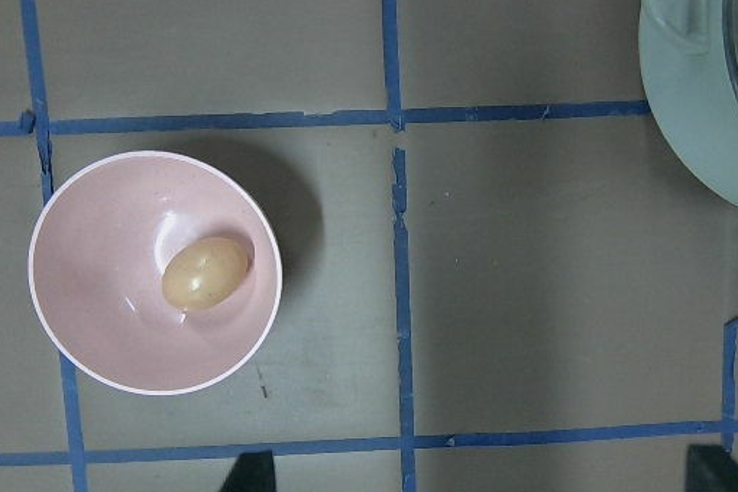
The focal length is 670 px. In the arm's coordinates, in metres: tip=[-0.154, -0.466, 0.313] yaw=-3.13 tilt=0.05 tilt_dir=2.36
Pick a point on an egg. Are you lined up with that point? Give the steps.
Egg: pixel (206, 272)
Where the gripper would land: (426, 245)
Gap right in the picture ~ -0.143 m
Gap up in the picture ~ -0.007 m
Picture right, in the arm's axes = (cos(yaw), sin(yaw)) = (cos(-3.13), sin(-3.13)) = (-1.000, -0.012)
Picture up, in the arm's axes = (-sin(yaw), cos(yaw)) = (0.012, -1.000)
Move = gap right * picture right + gap up * picture up = -0.143 * (-1.000, -0.012) + (-0.007) * (0.012, -1.000) = (0.143, 0.009) m
Goal = tip + move = (-0.154, -0.466) + (0.143, 0.009) = (-0.011, -0.457) m
Length of the move = sqrt(0.143**2 + 0.009**2) = 0.143 m
Lined up (within 0.02 m)? 0.143 >= 0.02, so no
